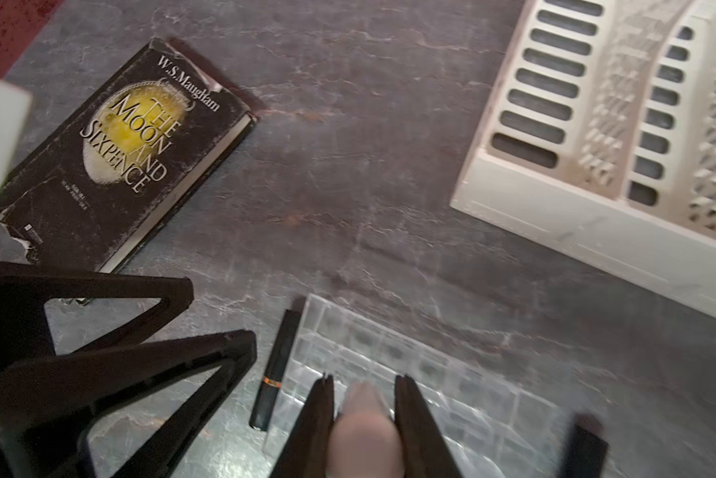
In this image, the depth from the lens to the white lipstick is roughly 0.072 m.
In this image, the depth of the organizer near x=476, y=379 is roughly 0.237 m.
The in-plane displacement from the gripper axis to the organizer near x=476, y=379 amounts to 0.086 m right and 0.120 m down.
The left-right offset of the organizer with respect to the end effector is 0.086 m right.
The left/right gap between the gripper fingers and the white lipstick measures 0.001 m right.
